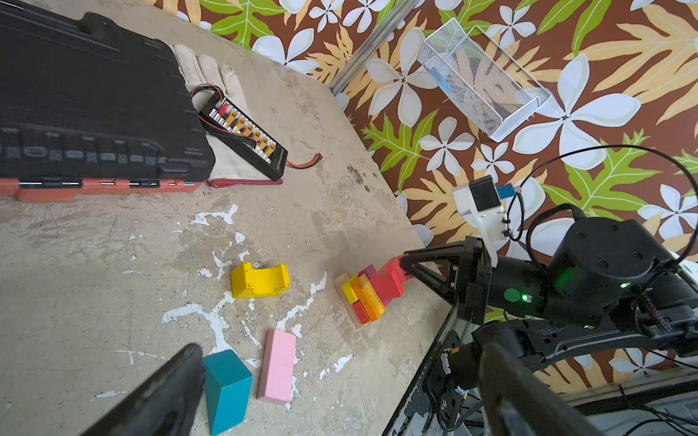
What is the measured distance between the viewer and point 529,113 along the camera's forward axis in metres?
0.654

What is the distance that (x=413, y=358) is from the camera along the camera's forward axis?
0.490 meters

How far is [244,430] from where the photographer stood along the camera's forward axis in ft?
0.841

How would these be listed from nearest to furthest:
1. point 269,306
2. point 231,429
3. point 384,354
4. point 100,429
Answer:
point 100,429, point 231,429, point 269,306, point 384,354

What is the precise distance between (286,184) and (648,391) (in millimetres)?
813

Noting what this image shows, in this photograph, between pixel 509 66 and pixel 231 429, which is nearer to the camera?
pixel 231 429

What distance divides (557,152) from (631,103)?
0.485 feet

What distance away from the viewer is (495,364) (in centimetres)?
8.9

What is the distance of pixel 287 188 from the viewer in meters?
0.468

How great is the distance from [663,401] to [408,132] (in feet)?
2.530

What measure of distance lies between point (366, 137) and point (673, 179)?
0.707 metres

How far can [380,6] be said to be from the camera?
0.769 meters

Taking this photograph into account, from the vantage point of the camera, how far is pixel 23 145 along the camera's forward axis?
18.5 cm

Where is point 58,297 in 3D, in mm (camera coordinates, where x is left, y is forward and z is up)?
(217, 206, -55)

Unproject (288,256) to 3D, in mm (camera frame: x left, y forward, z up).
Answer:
(85, 395, -50)

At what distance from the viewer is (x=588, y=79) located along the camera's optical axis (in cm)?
60.9

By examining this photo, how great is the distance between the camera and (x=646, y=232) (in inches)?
9.69

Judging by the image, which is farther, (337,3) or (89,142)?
(337,3)

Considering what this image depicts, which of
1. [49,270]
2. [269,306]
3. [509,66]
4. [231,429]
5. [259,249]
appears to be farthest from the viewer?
[509,66]

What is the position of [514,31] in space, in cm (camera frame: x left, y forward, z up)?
(-40.2, 67.0, 42.6)

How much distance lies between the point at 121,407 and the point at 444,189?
0.815m

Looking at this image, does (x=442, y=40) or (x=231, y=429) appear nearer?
(x=231, y=429)

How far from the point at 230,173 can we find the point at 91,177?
0.159 metres
